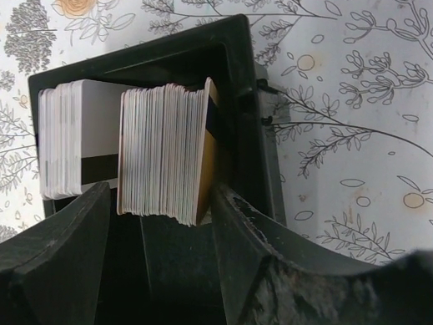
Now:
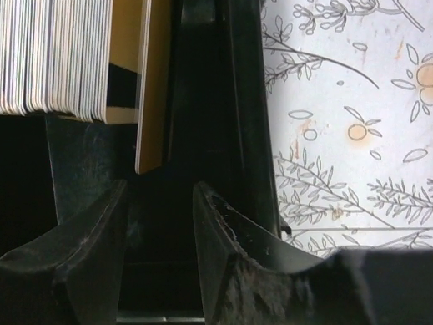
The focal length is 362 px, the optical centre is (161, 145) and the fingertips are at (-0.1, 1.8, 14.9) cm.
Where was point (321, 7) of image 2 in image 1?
[367, 83]
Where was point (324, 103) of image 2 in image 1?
[376, 172]
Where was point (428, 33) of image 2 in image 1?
out of view
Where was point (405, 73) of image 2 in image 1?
out of view
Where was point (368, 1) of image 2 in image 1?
[416, 74]
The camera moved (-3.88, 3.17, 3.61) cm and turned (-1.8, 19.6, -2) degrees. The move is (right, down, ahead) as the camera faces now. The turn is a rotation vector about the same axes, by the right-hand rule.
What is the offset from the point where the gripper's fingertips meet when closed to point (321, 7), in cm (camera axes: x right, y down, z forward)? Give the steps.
Match in image 1: (367, 83)
Lens distortion: small
Corrected for the turn = (367, 83) rotated by (1.8, -19.6, 2) degrees = (228, 84)
Disparity in x = 228 - 321 = -93 px
Pixels from centre = 228 - 161 = 67 px
Depth = (focal length * move right - pixels from centre * move ahead) / disparity = (362 * (-3.88) - 67 * 3.61) / (-93) = (-1404.56 - 241.87) / (-93) = -1646.43 / (-93) = 17.7 cm
Right of the camera = (x - centre x) * depth / focal length = (321 - 161) * 17.7 / 362 = 7.8 cm
Down from the camera = (y - centre y) * depth / focal length = (7 - 145) * 17.7 / 362 = -6.7 cm
Offset = (right, down, depth) - fingertips = (7.8, -6.7, 17.7) - (-0.1, 1.8, 14.9) = (7.9, -8.5, 2.8) cm
Between the fingers? no
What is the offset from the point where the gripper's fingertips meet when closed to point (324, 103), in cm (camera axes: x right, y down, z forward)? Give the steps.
Match in image 1: (376, 172)
Lens distortion: small
Corrected for the turn = (376, 172) rotated by (1.8, -19.6, 2) degrees = (231, 162)
Disparity in x = 231 - 324 = -93 px
Pixels from centre = 231 - 161 = 70 px
Depth = (focal length * move right - pixels from centre * move ahead) / disparity = (362 * (-3.88) - 70 * 3.61) / (-93) = (-1404.56 - 252.7) / (-93) = -1657.26 / (-93) = 17.8 cm
Right of the camera = (x - centre x) * depth / focal length = (324 - 161) * 17.8 / 362 = 8.0 cm
Down from the camera = (y - centre y) * depth / focal length = (103 - 145) * 17.8 / 362 = -2.1 cm
Offset = (right, down, depth) - fingertips = (8.0, -2.1, 17.8) - (-0.1, 1.8, 14.9) = (8.1, -3.9, 2.9) cm
Between the fingers? no
